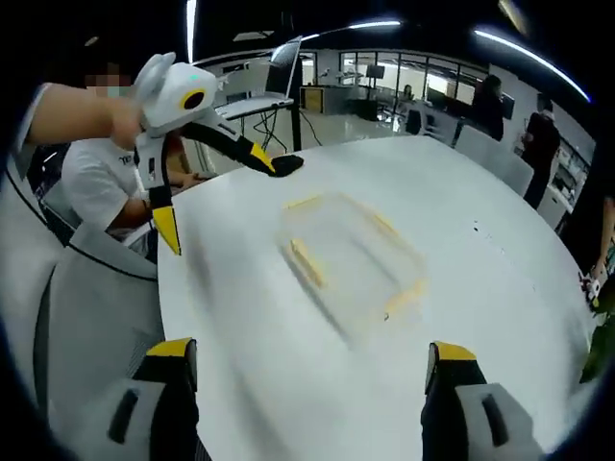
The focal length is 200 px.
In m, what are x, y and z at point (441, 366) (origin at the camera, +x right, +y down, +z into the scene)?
(0.061, 0.056, 0.066)

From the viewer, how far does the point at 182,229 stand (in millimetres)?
352

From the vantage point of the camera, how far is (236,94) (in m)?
3.986

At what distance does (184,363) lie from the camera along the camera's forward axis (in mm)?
68

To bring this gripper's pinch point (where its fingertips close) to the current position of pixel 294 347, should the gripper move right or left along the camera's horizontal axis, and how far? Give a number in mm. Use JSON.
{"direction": "left", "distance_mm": 27}

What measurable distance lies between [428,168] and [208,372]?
713 mm

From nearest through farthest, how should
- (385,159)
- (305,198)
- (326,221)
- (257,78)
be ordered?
(326,221) < (305,198) < (385,159) < (257,78)

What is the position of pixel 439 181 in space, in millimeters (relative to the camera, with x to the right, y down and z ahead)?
(371, -180, 466)

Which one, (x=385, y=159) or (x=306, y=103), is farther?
(x=306, y=103)

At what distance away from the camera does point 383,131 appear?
3.178 meters

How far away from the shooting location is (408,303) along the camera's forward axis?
0.239 meters

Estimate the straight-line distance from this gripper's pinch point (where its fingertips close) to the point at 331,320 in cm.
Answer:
11.0

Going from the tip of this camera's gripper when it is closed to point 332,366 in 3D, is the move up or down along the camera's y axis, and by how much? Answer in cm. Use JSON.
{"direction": "down", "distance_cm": 7.7}

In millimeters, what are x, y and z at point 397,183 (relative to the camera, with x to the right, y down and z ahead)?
(216, -150, 444)

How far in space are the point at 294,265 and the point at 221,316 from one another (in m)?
0.124

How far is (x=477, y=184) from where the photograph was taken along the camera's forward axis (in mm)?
484

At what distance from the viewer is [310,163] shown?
1.682ft

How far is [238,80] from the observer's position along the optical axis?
3.723m

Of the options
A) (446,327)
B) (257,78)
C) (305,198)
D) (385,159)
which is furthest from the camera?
(257,78)

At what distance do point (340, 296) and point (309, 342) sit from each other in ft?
0.238

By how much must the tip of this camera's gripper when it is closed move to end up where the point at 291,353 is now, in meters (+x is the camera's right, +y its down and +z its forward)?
(-0.030, 0.066, 0.076)

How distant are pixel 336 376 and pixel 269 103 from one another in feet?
2.391

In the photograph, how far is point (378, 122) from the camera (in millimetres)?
3664

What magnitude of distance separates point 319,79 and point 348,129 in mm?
2403

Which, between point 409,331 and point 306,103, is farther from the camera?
point 306,103

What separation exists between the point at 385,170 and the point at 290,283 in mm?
409

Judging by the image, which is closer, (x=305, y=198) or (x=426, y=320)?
(x=426, y=320)
